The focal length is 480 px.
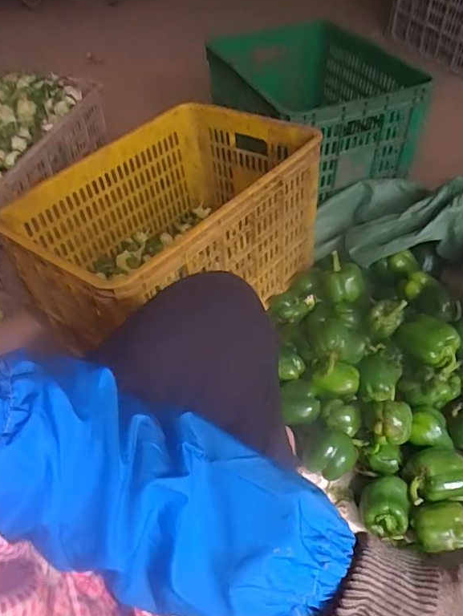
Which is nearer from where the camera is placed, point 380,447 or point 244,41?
point 380,447

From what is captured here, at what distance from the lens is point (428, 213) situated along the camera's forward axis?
97.6 centimetres

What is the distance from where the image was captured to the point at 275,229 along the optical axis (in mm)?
931

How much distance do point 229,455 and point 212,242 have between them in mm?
531

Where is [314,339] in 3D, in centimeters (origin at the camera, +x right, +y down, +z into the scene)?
(15.3, 6.0, 90.1)

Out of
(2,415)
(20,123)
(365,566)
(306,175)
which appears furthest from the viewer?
(20,123)

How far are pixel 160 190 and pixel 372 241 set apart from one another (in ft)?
1.596

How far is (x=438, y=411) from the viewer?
0.811m

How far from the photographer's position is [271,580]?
26.7 centimetres

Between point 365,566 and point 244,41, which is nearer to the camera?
point 365,566

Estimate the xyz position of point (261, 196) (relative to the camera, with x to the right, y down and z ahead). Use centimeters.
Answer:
(4.9, -18.6, 83.5)

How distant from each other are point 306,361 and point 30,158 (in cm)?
69.9

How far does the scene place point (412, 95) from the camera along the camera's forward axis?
1.035 meters

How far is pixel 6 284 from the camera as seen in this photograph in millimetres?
1010

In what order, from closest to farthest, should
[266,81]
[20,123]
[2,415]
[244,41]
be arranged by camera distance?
[2,415]
[20,123]
[244,41]
[266,81]

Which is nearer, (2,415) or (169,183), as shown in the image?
(2,415)

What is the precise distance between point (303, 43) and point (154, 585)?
132.6 centimetres

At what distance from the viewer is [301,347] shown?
36.05 inches

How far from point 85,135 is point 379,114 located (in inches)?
26.14

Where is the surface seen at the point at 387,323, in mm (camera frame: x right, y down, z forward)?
(278, 30, 881)

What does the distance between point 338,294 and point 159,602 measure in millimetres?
737

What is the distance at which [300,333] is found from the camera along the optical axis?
920mm

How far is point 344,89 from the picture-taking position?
1.317m
